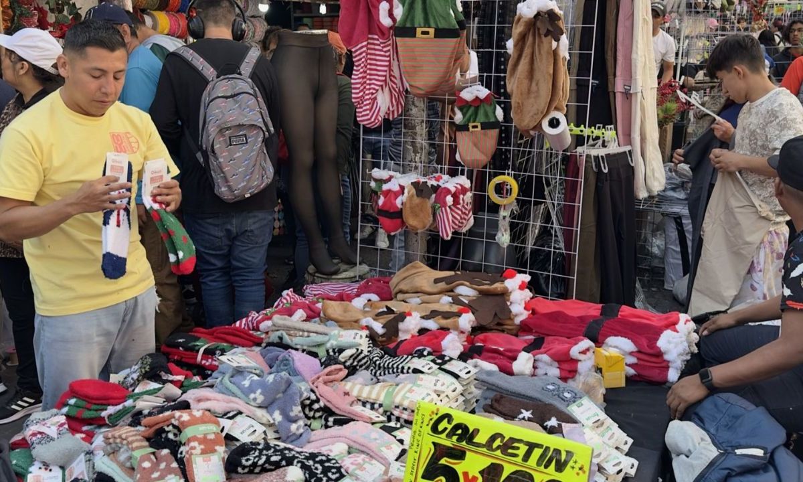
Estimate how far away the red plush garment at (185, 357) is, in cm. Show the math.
Edge pixels: (161, 351), (218, 364)
Real size ≈ 21.6 cm
Size in the image = √((218 − 161)² + (364 − 351)²) = 58 px
Focal length ≈ 710 px
Depth = focal length × real size ÷ size in the image = 710 × 21.6 ÷ 58 = 264.4 cm
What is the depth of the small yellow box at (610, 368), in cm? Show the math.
Edge pixels: (609, 348), (609, 388)
Real size ≈ 15.7 cm
Size in the image = 388 − 348 = 40 px
Depth = focal length × real size ÷ size in the image = 710 × 15.7 ÷ 40 = 278.7 cm
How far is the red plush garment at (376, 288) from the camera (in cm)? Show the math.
Edge pixels: (355, 292), (391, 292)
Real size ≈ 18.0 cm
Size in the image = 391 − 355 = 36 px
Depth = focal length × real size ÷ size in the image = 710 × 18.0 ÷ 36 = 355.0 cm
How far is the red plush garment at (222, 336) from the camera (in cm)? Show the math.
Edge pixels: (193, 328), (263, 340)
Real size ≈ 29.1 cm
Size in the image = √((263 − 193)² + (340 − 328)²) = 71 px
Depth = focal length × real size ÷ size in the image = 710 × 29.1 ÷ 71 = 291.0 cm
